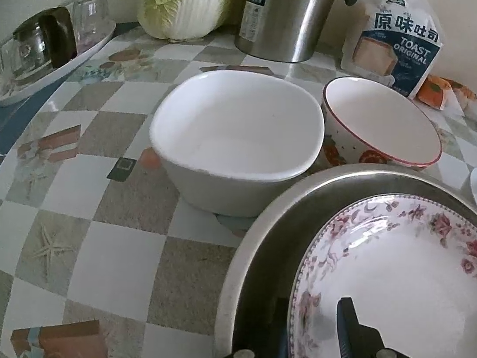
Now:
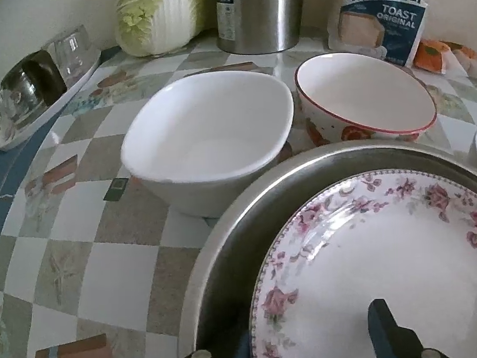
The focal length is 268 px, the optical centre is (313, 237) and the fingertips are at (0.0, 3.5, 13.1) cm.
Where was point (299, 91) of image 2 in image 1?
[327, 108]
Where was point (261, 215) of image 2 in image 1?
[293, 220]
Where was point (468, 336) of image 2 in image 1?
[457, 350]
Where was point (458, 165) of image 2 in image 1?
[457, 198]
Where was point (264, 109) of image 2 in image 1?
[295, 120]
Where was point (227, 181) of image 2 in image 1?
[257, 183]
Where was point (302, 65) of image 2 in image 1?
[329, 83]
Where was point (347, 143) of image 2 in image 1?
[369, 166]
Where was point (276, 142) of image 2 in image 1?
[308, 155]
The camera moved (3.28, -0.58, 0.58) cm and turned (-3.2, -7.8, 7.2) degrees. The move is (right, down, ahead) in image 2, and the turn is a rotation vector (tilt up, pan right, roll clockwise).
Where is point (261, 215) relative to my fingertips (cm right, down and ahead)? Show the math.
Same point in image 1: (293, 220)
Lens distortion: small
Corrected for the turn = (293, 220) rotated by (3.2, 7.8, -7.2) degrees = (327, 205)
Disparity in x = 327 - 261 = 66 px
Pixels from centre = 327 - 313 = 14 px
Depth = (focal length * move right - pixels from centre * move ahead) / disparity = (268 * 3.28 - 14 * 0.58) / 66 = (879.04 - 8.12) / 66 = 870.92 / 66 = 13.2 cm
Right of the camera = (x - centre x) * depth / focal length = (261 - 313) * 13.2 / 268 = -2.6 cm
Down from the camera = (y - centre y) * depth / focal length = (215 - 237) * 13.2 / 268 = -1.1 cm
From the fingertips = (right, down, depth) - fingertips = (-2.6, -1.1, 13.2) - (0.0, 3.5, 13.1) = (-2.6, -4.6, 0.1) cm
Is that point where the fingertips would close? no
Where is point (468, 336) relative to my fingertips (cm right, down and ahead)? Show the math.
Same point in image 1: (457, 350)
Lens distortion: too large to triangulate
Depth ~ 13.6 cm
Right of the camera ~ 9.5 cm
Down from the camera ~ 6.0 cm
From the fingertips = (right, down, depth) - fingertips = (9.5, 6.0, 13.6) - (0.0, 3.5, 13.1) = (9.5, 2.5, 0.5) cm
Is that point where the fingertips would close? no
